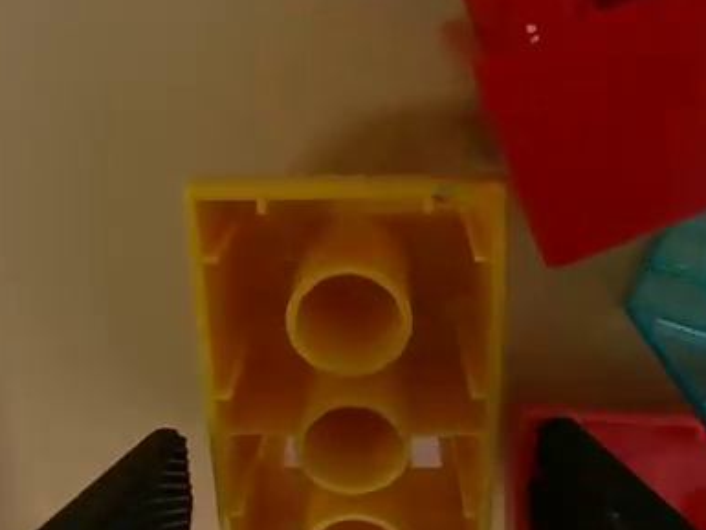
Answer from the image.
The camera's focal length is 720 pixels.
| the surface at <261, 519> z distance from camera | 9.8 centimetres |
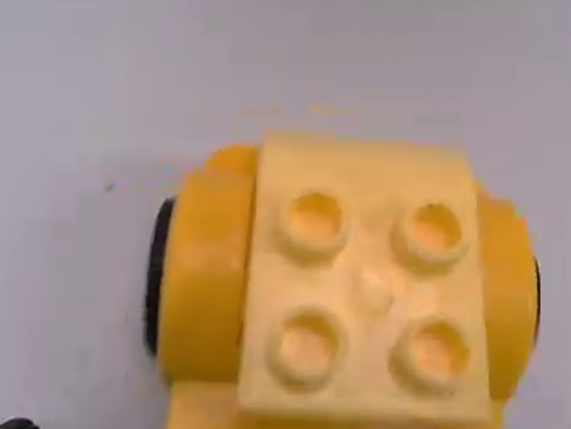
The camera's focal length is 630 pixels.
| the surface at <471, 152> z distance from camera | 13.8 centimetres |
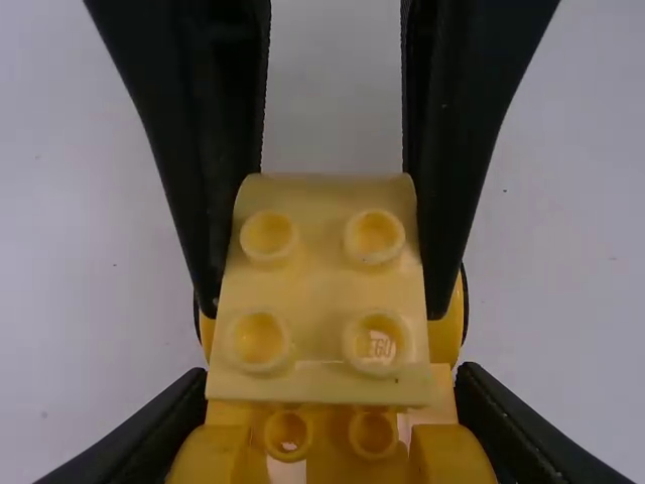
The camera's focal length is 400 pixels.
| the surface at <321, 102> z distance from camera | 15.1 centimetres |
